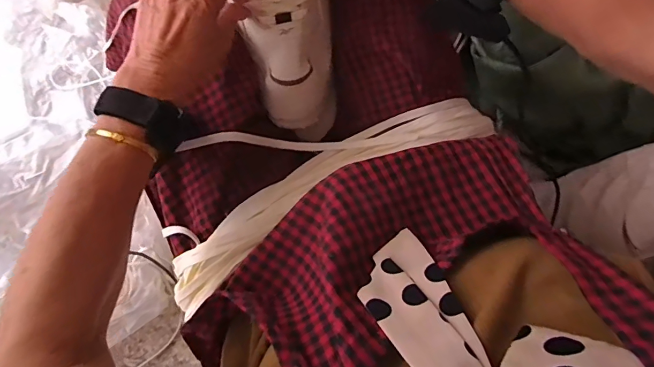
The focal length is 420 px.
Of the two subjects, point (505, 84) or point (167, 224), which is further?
point (505, 84)

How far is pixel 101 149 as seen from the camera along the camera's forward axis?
0.290 meters

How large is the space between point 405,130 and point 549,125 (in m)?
0.453

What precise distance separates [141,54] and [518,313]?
1.047 feet

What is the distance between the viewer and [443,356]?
21.3cm

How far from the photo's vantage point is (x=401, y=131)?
0.414m

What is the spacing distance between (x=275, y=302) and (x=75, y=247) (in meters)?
0.140

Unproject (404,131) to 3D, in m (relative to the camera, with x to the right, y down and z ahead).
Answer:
(0.076, -0.052, 0.413)

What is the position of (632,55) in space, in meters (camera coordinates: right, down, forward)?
(0.214, -0.090, 0.297)

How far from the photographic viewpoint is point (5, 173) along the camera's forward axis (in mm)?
767

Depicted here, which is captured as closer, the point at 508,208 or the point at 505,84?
the point at 508,208

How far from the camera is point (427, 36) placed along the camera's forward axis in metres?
0.423

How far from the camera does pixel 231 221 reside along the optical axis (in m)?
0.381

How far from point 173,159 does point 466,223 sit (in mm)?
279

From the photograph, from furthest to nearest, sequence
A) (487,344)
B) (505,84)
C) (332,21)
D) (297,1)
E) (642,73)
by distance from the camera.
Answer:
1. (505,84)
2. (332,21)
3. (297,1)
4. (642,73)
5. (487,344)

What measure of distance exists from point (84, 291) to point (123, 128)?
116mm

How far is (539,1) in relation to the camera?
12.28 inches

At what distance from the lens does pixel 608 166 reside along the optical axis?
2.153 ft

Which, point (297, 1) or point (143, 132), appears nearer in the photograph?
point (143, 132)

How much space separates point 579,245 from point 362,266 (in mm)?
137

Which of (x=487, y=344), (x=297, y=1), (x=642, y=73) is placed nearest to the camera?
(x=487, y=344)

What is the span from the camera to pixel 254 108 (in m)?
0.399

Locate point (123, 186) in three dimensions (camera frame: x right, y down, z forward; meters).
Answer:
(-0.151, 0.002, 0.303)
